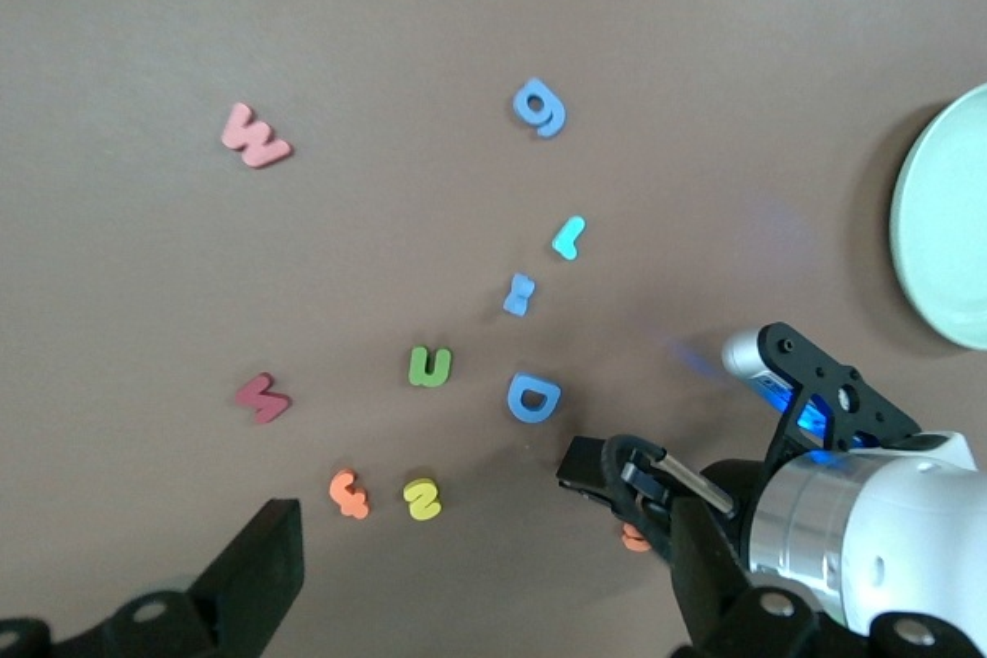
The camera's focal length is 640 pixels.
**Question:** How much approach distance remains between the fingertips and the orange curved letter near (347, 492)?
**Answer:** 215 mm

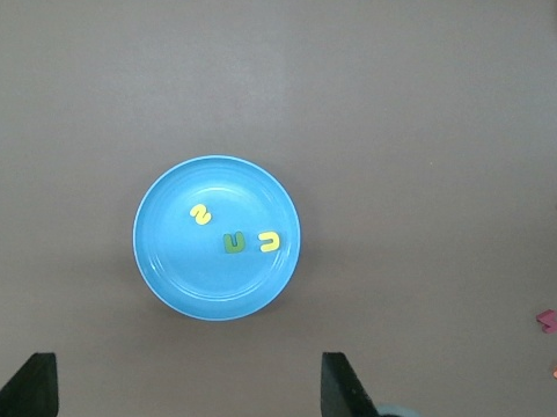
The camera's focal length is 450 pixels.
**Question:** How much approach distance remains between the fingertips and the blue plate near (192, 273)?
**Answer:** 386 mm

